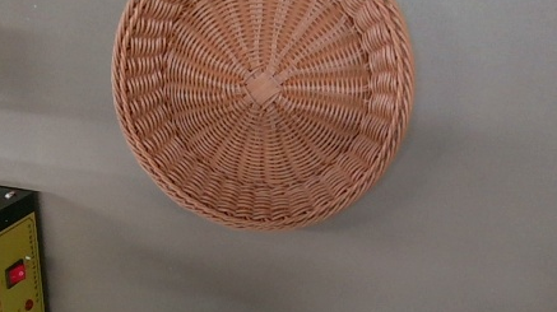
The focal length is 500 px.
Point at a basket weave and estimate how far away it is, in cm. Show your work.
Location: (264, 56)
Endpoints: (112, 74), (412, 74)
Apparent span = 412 − 112 = 300 px
Actual span ≈ 29.0 cm
Distance = focal length × actual span / apparent span = 500 × 29.0 / 300 = 48.3 cm
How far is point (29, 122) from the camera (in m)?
0.580
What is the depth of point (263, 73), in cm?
51.1
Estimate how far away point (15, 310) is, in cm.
59.3
